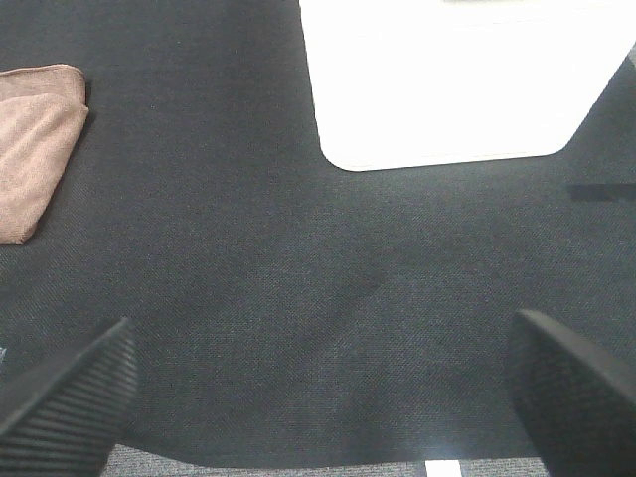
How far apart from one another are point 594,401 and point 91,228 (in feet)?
1.299

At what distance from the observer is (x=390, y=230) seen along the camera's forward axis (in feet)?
1.305

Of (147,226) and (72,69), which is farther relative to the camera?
(72,69)

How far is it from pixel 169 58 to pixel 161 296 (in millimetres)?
269

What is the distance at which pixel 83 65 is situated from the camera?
1.677 ft

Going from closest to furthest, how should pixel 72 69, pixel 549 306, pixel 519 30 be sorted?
pixel 519 30, pixel 549 306, pixel 72 69

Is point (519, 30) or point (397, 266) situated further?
point (397, 266)

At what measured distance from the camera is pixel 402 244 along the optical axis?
39.0 cm

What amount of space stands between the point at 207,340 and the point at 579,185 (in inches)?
12.74

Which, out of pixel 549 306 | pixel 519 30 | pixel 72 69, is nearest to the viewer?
pixel 519 30

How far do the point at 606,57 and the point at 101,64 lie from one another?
1.480 ft

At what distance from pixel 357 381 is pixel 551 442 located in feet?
0.821

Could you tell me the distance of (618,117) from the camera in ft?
1.500

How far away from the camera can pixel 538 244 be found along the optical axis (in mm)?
388

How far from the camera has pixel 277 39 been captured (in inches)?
20.76

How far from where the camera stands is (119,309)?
1.200 feet

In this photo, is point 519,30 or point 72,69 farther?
point 72,69

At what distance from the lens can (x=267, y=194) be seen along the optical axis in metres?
0.420

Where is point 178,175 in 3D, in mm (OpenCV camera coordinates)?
(-121, -40, 432)

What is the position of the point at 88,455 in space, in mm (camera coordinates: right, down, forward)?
(-40, 41, 87)

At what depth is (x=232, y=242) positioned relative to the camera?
39.4 centimetres

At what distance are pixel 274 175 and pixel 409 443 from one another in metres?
0.234

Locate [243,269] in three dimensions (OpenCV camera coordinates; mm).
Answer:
(-57, 37, 381)
